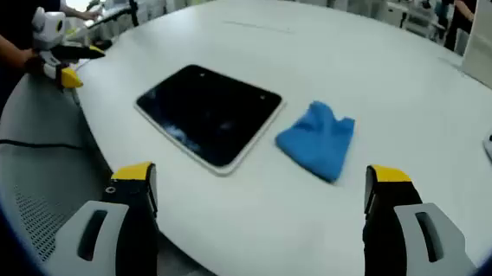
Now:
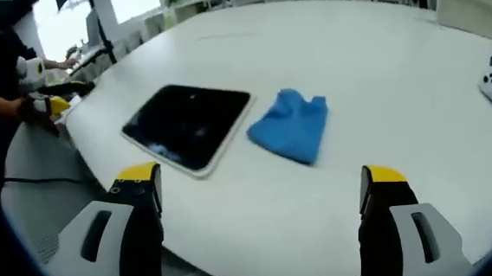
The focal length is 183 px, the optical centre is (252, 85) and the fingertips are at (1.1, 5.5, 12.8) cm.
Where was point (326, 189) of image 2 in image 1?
[341, 209]
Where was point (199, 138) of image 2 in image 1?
[224, 132]
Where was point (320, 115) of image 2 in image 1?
[347, 136]
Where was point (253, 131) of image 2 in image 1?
[281, 138]
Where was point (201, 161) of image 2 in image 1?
[223, 158]
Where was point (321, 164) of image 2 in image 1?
[342, 184]
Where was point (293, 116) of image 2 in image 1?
[323, 132]
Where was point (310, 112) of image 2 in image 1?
[339, 132]
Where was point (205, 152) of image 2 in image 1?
[229, 150]
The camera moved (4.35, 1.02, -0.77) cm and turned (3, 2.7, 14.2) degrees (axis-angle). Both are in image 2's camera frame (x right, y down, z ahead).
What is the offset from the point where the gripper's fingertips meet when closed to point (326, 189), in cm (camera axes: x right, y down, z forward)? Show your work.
Match in image 1: (341, 209)
Lens distortion: too large to triangulate
Estimated depth ≈ 15.2 cm
Right of the camera ≈ 7.5 cm
Down from the camera ≈ 10.6 cm
From the fingertips = (right, down, depth) - fingertips = (7.5, 10.6, 15.2) - (1.1, 5.5, 12.8) = (6.4, 5.1, 2.4) cm
Is that point where the fingertips would close? no
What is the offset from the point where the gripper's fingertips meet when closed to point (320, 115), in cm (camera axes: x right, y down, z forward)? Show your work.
Match in image 1: (347, 136)
Lens distortion: too large to triangulate
Estimated depth ≈ 22.3 cm
Right of the camera ≈ 8.7 cm
Down from the camera ≈ 3.9 cm
From the fingertips = (right, down, depth) - fingertips = (8.7, 3.9, 22.3) - (1.1, 5.5, 12.8) = (7.6, -1.6, 9.5) cm
Is that point where the fingertips would close? no
